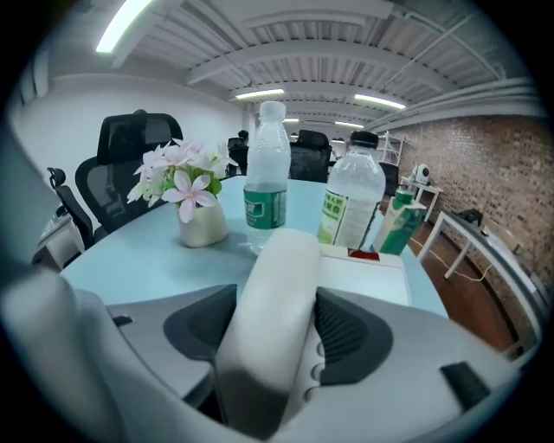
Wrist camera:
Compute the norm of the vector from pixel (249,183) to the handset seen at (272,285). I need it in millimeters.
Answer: approx. 134 millimeters
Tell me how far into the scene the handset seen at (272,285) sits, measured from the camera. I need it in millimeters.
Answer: approx. 80 millimeters
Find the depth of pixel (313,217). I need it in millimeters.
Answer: approx. 354 millimeters
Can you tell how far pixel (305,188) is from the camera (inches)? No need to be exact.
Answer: approx. 25 inches
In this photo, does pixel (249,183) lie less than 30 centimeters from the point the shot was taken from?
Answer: yes
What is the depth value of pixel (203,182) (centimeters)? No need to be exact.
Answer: approx. 18 centimeters
